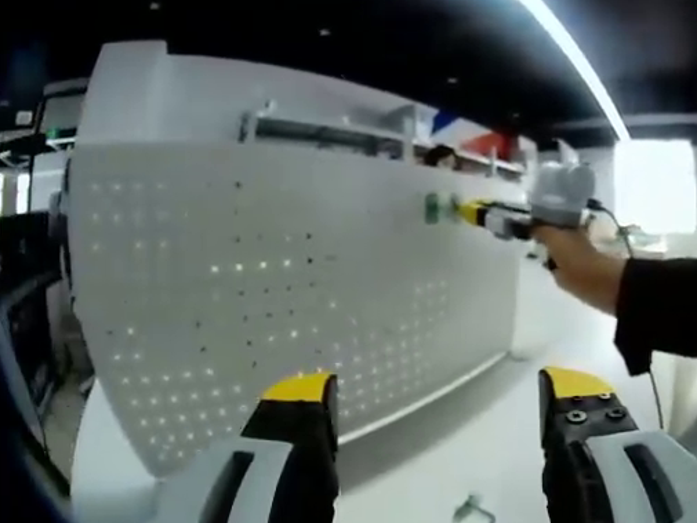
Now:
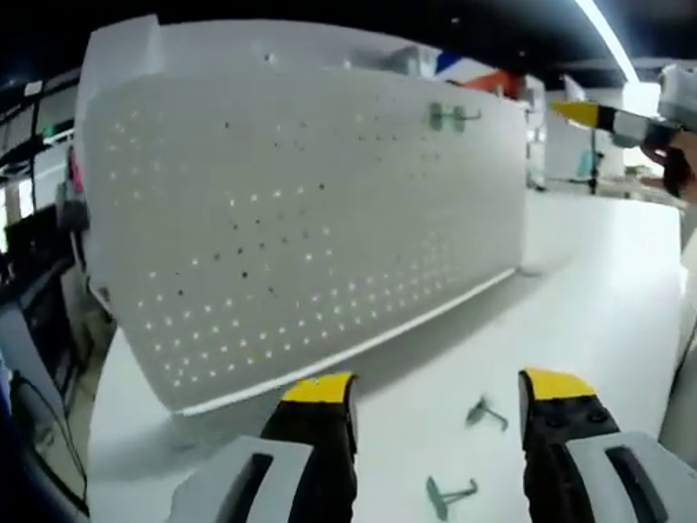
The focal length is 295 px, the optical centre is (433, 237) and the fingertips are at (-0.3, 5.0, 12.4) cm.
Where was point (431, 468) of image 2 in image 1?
out of view
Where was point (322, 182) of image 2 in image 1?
[311, 256]
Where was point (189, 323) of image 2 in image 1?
[168, 385]
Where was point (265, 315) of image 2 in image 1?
[246, 388]
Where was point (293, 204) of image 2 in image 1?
[280, 277]
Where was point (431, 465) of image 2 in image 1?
out of view
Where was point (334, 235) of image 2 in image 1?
[322, 311]
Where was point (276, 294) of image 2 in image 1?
[258, 368]
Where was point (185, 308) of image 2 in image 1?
[165, 370]
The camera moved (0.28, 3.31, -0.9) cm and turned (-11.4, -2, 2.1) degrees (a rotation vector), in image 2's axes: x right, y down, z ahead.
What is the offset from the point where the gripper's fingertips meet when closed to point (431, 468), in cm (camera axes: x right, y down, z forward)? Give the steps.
Same point in image 1: out of view, so can't triangulate
Estimated depth ≈ 20.3 cm
Right of the camera ≈ -0.2 cm
Down from the camera ≈ 20.7 cm
From the fingertips = (right, down, depth) - fingertips = (-0.2, 20.7, 20.3) - (-0.3, 5.0, 12.4) = (0.1, 15.7, 7.9) cm
Would closing now pinch that exact spot? no
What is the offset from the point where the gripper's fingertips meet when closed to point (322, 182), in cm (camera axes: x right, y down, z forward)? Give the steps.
Same point in image 1: (311, 256)
Lens distortion: too large to triangulate
Estimated depth ≈ 30.5 cm
Right of the camera ≈ -12.3 cm
Down from the camera ≈ -6.0 cm
From the fingertips = (right, down, depth) - fingertips = (-12.3, -6.0, 30.5) - (-0.3, 5.0, 12.4) = (-12.0, -11.0, 18.1) cm
Would closing now pinch that exact spot? no
